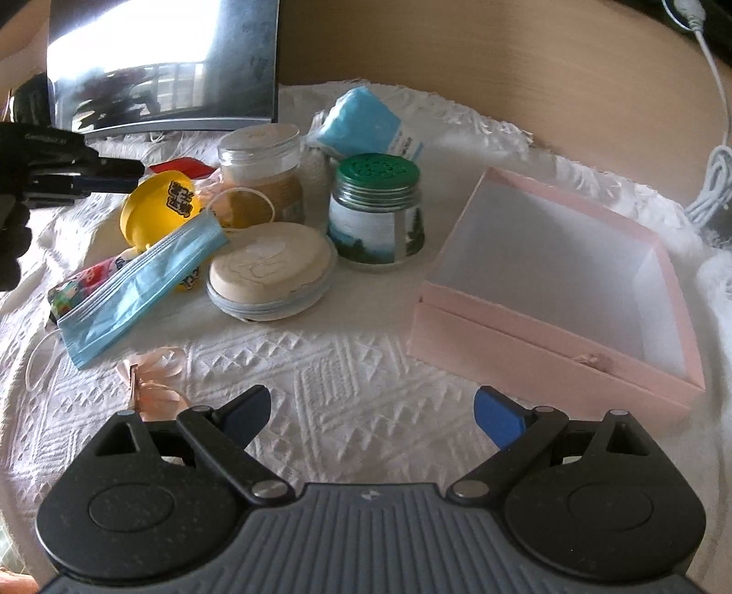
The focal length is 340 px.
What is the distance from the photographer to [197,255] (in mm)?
234

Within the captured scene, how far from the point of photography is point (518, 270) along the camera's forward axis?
0.963 ft

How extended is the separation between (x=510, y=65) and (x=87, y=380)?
51.0cm

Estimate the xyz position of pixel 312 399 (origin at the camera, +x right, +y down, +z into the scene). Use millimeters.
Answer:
(-35, 58, 202)

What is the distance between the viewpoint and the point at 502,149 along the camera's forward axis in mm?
326

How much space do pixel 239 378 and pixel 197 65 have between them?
0.362 metres

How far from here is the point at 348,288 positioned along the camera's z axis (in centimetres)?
27.1

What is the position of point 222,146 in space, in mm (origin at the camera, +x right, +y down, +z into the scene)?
(-125, -135, 246)

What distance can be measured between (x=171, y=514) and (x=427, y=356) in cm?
18.9

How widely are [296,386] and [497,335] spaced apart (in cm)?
12.6

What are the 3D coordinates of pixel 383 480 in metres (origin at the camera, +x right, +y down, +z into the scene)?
(0.007, 0.095, 0.168)

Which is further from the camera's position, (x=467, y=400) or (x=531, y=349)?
(x=467, y=400)

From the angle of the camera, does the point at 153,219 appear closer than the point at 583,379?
No

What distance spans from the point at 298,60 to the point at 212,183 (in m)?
0.229

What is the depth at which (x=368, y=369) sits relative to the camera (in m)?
0.219

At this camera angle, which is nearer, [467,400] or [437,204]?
[467,400]

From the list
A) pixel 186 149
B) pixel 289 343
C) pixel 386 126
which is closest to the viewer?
pixel 289 343

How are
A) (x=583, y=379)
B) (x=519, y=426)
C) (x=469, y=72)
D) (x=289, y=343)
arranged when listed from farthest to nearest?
(x=469, y=72)
(x=289, y=343)
(x=583, y=379)
(x=519, y=426)

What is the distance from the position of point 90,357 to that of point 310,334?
0.608ft

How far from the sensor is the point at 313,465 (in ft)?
0.564

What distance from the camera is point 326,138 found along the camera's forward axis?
0.838ft

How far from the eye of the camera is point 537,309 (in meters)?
0.260

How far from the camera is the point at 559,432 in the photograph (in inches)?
2.83
